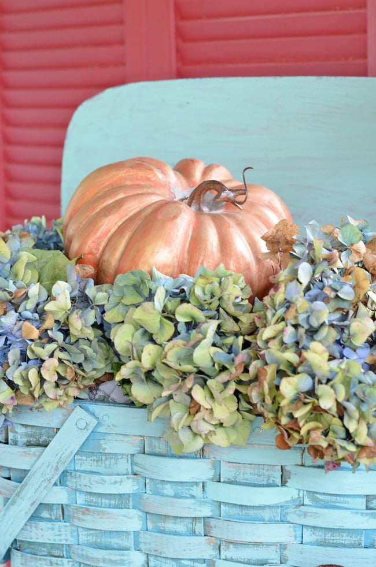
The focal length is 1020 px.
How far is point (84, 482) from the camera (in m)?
0.938
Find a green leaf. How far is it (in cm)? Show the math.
Position in the image: (50, 266)
Endpoints: (25, 249), (66, 278)
Apparent span = √((66 - 25)² + (278 - 249)²) = 50 px
True span ≈ 5.0 cm
Depth = focal length · true span / apparent span = 1020 · 5.0 / 50 = 102.0 cm
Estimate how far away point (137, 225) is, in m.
1.020
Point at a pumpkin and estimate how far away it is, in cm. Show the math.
Position in the image: (171, 221)
Endpoints: (65, 214), (289, 218)
Apparent span = √((289 - 65)² + (218 - 214)²) = 224 px
True span ≈ 22.9 cm
Depth = focal length · true span / apparent span = 1020 · 22.9 / 224 = 104.3 cm
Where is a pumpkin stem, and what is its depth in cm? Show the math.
Position in the image: (220, 195)
Endpoints: (182, 199), (247, 190)
Apparent span = √((247 - 182)² + (199 - 190)²) = 66 px
True span ≈ 6.8 cm
Depth = focal length · true span / apparent span = 1020 · 6.8 / 66 = 105.1 cm
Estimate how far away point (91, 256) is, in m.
1.041
